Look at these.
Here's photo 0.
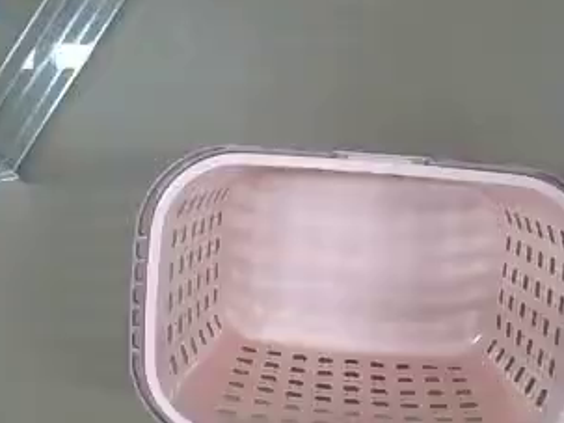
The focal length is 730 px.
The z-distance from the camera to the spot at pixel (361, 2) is 60.4 cm.
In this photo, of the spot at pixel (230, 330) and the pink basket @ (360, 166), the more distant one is the spot at pixel (230, 330).
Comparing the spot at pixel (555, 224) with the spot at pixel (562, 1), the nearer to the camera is the spot at pixel (555, 224).
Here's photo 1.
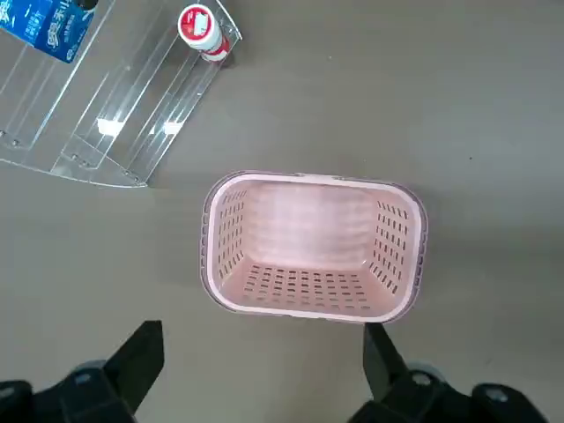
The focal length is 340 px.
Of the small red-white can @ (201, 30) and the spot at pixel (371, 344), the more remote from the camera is the small red-white can @ (201, 30).
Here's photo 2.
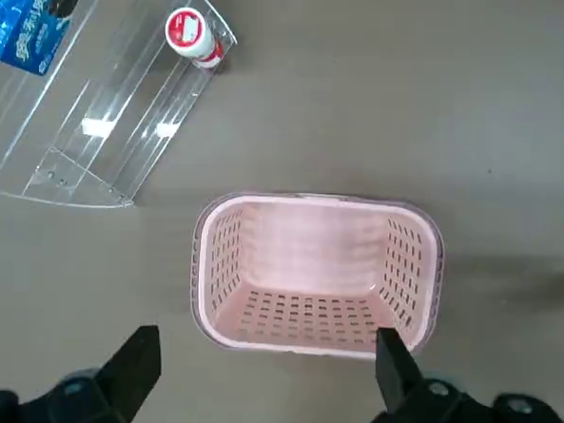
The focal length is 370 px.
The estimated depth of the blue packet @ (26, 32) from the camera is 35.5 cm.
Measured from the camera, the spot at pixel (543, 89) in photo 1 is 57.8 cm away.
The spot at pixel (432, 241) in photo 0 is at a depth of 61.6 cm.
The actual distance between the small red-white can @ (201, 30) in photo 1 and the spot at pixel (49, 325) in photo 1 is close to 63.6 cm.
